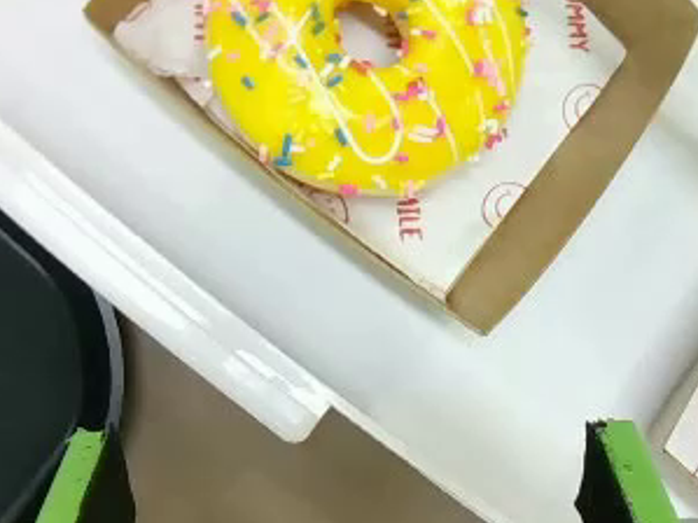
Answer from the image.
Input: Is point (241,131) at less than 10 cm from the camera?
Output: no
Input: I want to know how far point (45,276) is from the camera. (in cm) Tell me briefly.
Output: It's 24.0 cm away.
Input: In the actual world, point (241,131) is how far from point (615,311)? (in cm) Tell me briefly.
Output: approx 13.1 cm
